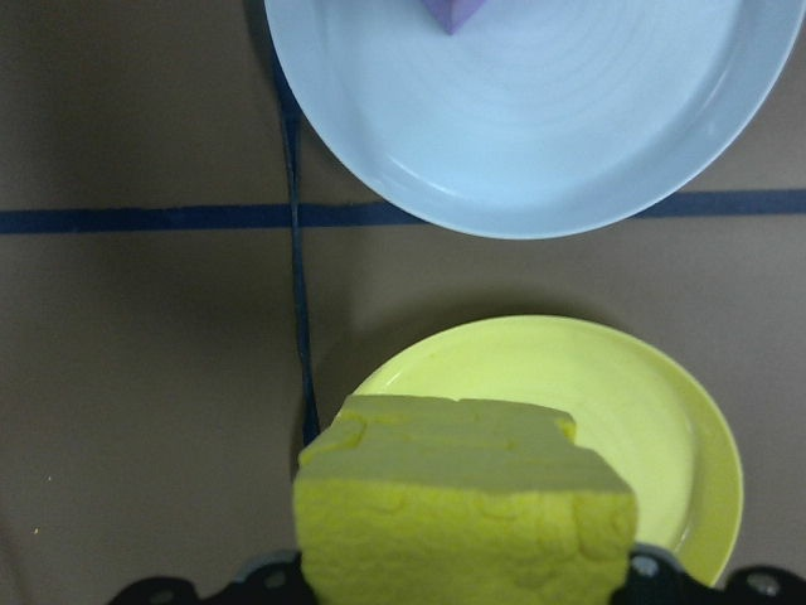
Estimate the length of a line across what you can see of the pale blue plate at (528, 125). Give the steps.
Actual size: about 16.4 cm
Edges: (307, 119), (751, 119)
Apparent size = 751 - 307 = 444 px
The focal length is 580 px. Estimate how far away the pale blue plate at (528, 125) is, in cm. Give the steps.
Depth = focal length * actual size / apparent size = 580 * 16.4 / 444 = 21.4 cm
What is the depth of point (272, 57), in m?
0.232
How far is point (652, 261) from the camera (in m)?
0.248
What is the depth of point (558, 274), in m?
0.250
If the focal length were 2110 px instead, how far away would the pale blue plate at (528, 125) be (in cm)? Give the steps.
Depth = focal length * actual size / apparent size = 2110 * 16.4 / 444 = 77.9 cm
